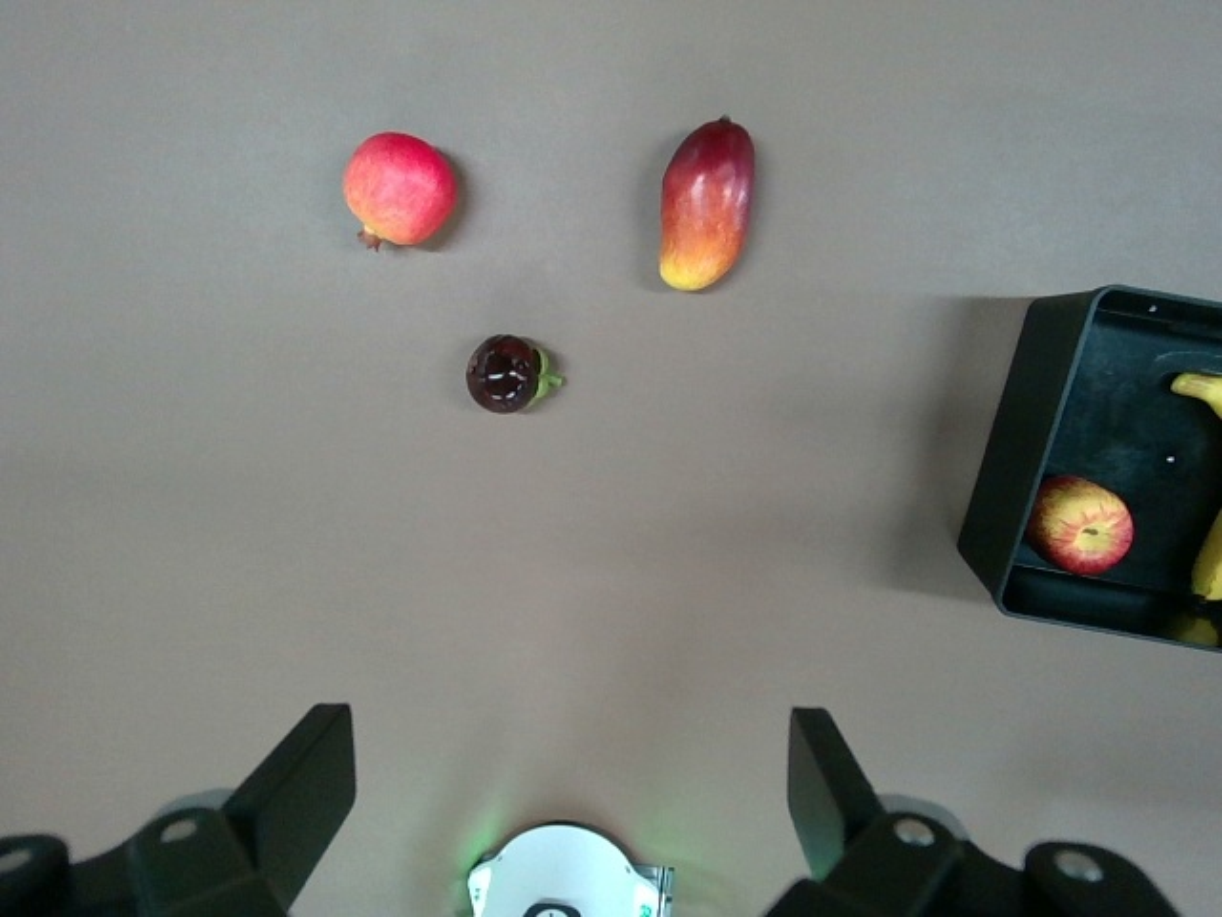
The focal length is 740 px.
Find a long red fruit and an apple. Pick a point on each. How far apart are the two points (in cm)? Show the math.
Long red fruit: pixel (711, 172), depth ≈ 51.7 cm
Apple: pixel (1079, 526), depth ≈ 55.9 cm
Difference across the image ≈ 38.1 cm
Depth difference = 55.9 - 51.7 = 4.2 cm
Straight-line distance = √(difference across the image² + depth difference²) = √(38.1² + 4.2²) = 38.3 cm
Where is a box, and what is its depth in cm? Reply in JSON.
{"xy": [1089, 409], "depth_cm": 60.7}
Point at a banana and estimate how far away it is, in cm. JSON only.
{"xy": [1180, 383], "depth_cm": 58.7}
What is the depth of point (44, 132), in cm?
59.2
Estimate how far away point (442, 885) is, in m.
0.757
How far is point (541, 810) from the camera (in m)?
0.727
